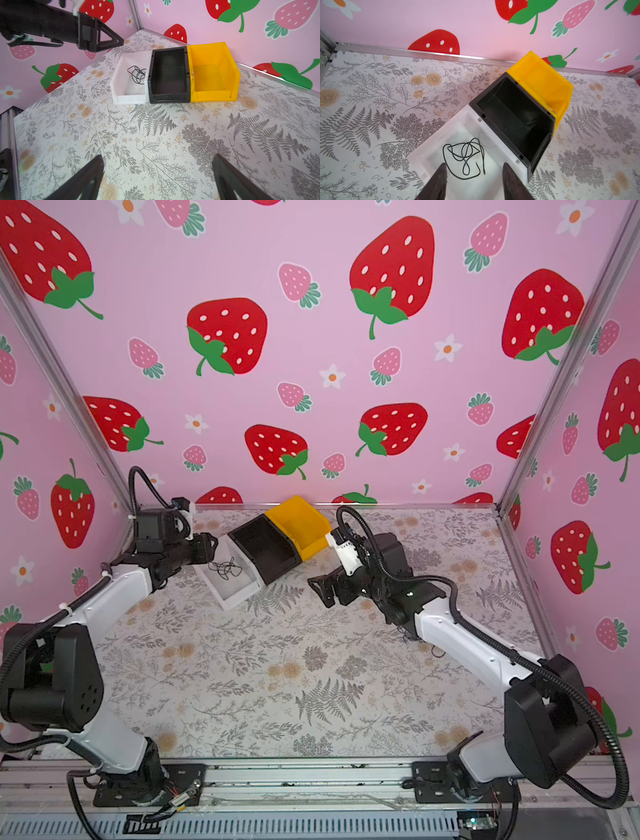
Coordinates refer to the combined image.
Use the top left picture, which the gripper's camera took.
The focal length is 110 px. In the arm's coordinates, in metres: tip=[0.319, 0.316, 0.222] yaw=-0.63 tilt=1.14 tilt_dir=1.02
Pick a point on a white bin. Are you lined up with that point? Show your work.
White bin: pixel (130, 99)
Spot straight below the gripper: (171, 180)
Error right in the picture ≈ -0.112 m
Error up in the picture ≈ 0.194 m
Picture right, in the arm's axes = (cos(yaw), sin(yaw)) = (cos(-0.63), sin(-0.63)) = (0.808, -0.589)
Picture up, in the arm's axes = (-sin(yaw), cos(yaw)) = (0.589, 0.808)
Move = error right × picture right + error up × picture up = -0.112 × (0.808, -0.589) + 0.194 × (0.589, 0.808) = (0.024, 0.223) m
Target = tip + move = (0.319, 0.316) + (0.024, 0.223) = (0.343, 0.539) m
Length of the move = √(0.024² + 0.223²) = 0.224 m
Lined up (within 0.02 m)? 0.224 ≥ 0.02, so no
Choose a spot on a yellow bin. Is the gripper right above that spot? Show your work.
Yellow bin: pixel (213, 98)
Spot straight below the gripper: (171, 180)
Error right in the picture ≈ 0.132 m
Error up in the picture ≈ 0.169 m
Picture right, in the arm's axes = (cos(yaw), sin(yaw)) = (cos(-0.63), sin(-0.63)) = (0.808, -0.589)
Picture up, in the arm's axes = (-sin(yaw), cos(yaw)) = (0.589, 0.808)
Move = error right × picture right + error up × picture up = 0.132 × (0.808, -0.589) + 0.169 × (0.589, 0.808) = (0.206, 0.059) m
Target = tip + move = (0.319, 0.316) + (0.206, 0.059) = (0.525, 0.375) m
Length of the move = √(0.206² + 0.059²) = 0.214 m
Lined up (within 0.02 m)? 0.214 ≥ 0.02, so no
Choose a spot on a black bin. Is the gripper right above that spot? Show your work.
Black bin: pixel (168, 99)
Spot straight below the gripper: (171, 180)
Error right in the picture ≈ 0.010 m, after correcting for the viewing angle (in raw pixels, the point is left of the landing spot)
Error up in the picture ≈ 0.183 m
Picture right, in the arm's axes = (cos(yaw), sin(yaw)) = (cos(-0.63), sin(-0.63)) = (0.808, -0.589)
Picture up, in the arm's axes = (-sin(yaw), cos(yaw)) = (0.589, 0.808)
Move = error right × picture right + error up × picture up = 0.010 × (0.808, -0.589) + 0.183 × (0.589, 0.808) = (0.116, 0.142) m
Target = tip + move = (0.319, 0.316) + (0.116, 0.142) = (0.435, 0.458) m
Length of the move = √(0.116² + 0.142²) = 0.183 m
Lined up (within 0.02 m)? 0.183 ≥ 0.02, so no
